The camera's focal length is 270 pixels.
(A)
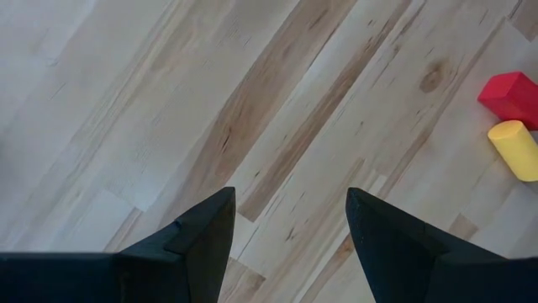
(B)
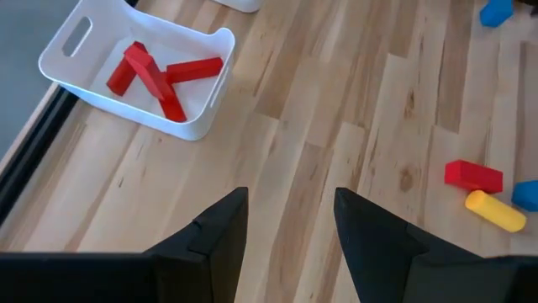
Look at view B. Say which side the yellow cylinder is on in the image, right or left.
Right
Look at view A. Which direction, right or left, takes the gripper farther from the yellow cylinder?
Left
